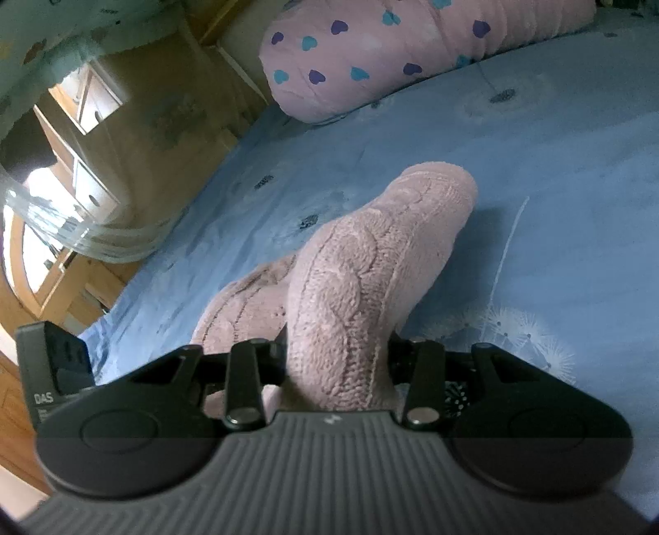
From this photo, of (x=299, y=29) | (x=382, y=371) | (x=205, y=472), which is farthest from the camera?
(x=299, y=29)

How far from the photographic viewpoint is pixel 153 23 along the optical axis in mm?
885

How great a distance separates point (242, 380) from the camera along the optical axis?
0.071 m

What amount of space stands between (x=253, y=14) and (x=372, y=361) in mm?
1545

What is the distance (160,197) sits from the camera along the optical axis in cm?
99.1

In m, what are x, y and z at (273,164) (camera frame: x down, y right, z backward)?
(-0.260, -0.177, -0.844)

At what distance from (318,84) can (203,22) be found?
1.076m

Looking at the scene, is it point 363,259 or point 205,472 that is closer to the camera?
point 205,472

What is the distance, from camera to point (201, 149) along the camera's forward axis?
1.160m

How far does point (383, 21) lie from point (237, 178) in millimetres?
697

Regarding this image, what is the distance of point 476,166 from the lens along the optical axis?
30.0 centimetres

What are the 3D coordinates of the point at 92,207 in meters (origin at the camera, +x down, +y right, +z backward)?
(-0.159, -0.814, -0.783)

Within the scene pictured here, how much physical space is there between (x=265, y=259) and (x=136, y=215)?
765 millimetres

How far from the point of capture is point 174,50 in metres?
1.017

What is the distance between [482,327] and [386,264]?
0.356 feet

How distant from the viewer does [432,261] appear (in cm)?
13.6

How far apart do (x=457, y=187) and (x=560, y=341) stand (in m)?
0.114

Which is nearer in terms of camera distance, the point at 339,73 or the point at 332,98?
the point at 339,73

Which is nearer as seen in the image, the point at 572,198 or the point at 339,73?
the point at 572,198

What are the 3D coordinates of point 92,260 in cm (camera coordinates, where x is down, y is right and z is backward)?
(1.9, -80.4, -77.9)

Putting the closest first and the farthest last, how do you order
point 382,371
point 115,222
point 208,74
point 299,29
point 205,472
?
point 205,472 → point 382,371 → point 299,29 → point 115,222 → point 208,74

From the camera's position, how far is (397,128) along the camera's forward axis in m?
0.507

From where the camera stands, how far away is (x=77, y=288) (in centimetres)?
72.4
